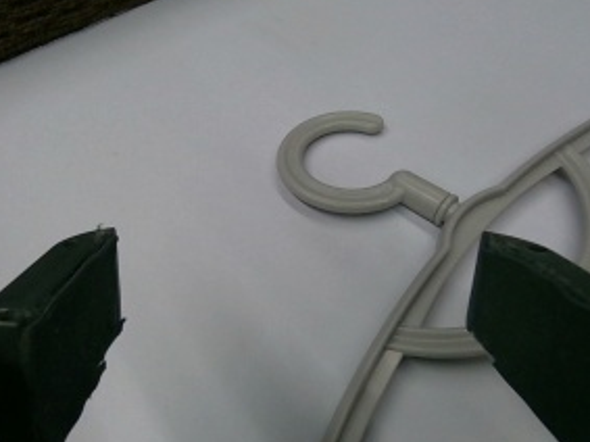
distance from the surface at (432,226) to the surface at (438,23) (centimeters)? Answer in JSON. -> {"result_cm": 16.1}
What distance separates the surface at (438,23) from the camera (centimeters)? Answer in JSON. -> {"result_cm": 28.7}
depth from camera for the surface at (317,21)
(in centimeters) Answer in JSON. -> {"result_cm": 29.7}
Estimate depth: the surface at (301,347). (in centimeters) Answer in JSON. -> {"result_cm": 15.9}
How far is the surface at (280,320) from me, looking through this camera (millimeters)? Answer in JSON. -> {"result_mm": 166}
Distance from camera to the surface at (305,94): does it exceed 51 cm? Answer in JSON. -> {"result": false}
